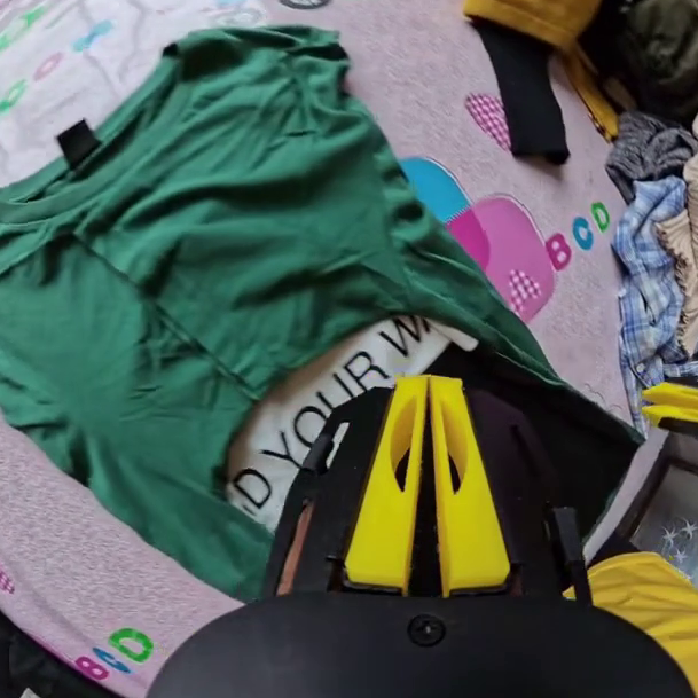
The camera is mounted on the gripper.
Input: how far apart pixel x=456, y=394 and pixel x=563, y=406
(A) 21.5 cm (B) 46.8 cm (C) 4.5 cm (D) 9.9 cm
Output: A
Input: Compared with pixel x=609, y=381, is pixel x=563, y=406 closer to the camera?
(A) No (B) Yes
Output: B
Input: which one closer to camera, pixel x=456, y=394 or pixel x=322, y=394?
(A) pixel x=322, y=394 (B) pixel x=456, y=394
Output: B
Input: Range to pixel x=287, y=658?
(A) 10.3 cm (B) 6.3 cm (C) 2.4 cm (D) 3.9 cm
Output: D
Input: Depth reading at pixel x=643, y=249?
(A) 26.0 cm (B) 56.9 cm
Output: A
Input: Depth reading at pixel x=532, y=140?
(A) 47.1 cm (B) 24.2 cm
Output: B
